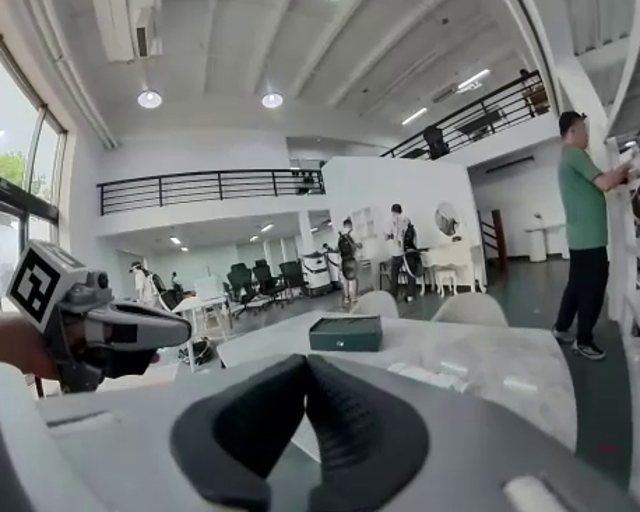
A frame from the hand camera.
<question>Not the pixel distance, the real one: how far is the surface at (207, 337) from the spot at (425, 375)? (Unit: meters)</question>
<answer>3.25 metres</answer>
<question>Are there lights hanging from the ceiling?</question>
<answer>Yes, round lights hang from the ceiling.</answer>
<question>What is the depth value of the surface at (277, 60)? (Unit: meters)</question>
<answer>4.55 metres</answer>
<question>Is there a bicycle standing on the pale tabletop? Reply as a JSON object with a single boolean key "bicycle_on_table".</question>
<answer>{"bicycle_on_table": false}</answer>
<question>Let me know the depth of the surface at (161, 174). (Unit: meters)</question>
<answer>4.52 metres</answer>
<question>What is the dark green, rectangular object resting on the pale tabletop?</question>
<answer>It is a box.</answer>
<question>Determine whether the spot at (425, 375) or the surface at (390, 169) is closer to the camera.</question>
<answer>The spot at (425, 375)</answer>
